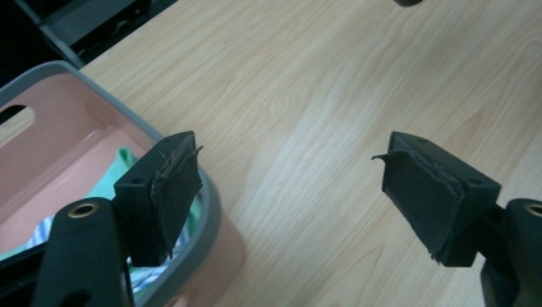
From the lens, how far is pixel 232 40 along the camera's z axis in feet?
1.223

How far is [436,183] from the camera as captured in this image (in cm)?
7.8

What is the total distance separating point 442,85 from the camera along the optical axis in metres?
0.255

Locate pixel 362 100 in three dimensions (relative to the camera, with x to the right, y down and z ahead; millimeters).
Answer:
(88, -51, 266)

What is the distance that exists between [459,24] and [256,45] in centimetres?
22.8

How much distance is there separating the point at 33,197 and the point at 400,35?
1.408ft

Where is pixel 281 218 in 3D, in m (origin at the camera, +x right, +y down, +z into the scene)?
(0.008, 0.051, 0.220)

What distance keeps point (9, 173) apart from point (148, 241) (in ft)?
1.021

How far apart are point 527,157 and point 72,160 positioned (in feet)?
1.380

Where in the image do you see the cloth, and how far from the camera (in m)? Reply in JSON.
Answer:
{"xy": [118, 168], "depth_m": 0.241}

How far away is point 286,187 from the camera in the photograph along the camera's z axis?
234 millimetres

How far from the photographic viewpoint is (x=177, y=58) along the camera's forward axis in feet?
1.247

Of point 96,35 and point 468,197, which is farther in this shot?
point 96,35

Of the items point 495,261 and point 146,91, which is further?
point 146,91

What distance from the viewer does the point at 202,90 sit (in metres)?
0.330

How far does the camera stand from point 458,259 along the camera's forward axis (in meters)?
0.076

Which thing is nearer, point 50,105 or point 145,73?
point 50,105

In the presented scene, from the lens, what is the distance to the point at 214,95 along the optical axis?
0.320m
